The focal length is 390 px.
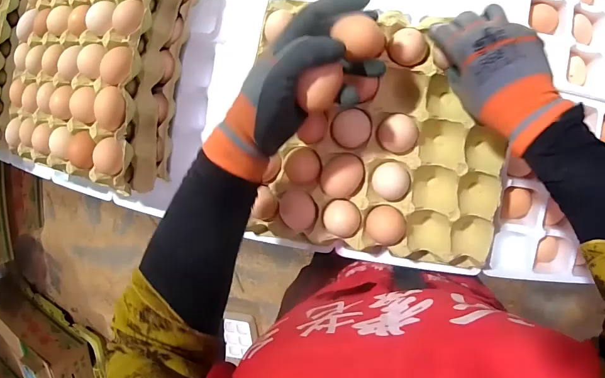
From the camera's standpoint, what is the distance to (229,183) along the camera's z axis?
331mm

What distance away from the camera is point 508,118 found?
26.3 centimetres

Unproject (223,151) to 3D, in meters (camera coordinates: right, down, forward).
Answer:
(-0.066, -0.029, 0.313)

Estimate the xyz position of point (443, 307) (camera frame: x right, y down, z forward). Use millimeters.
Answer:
(100, 90, 266)

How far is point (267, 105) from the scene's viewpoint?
0.958 feet

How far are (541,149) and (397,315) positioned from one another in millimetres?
170

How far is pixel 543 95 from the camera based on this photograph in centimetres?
25.4

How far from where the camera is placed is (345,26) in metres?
0.312

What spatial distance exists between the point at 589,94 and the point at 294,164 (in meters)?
0.365

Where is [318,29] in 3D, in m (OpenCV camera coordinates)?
(0.006, -0.136, 0.319)

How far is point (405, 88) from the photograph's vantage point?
406mm

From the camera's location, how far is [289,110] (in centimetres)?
30.8

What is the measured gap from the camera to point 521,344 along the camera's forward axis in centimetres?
20.5

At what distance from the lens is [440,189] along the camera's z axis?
1.374ft
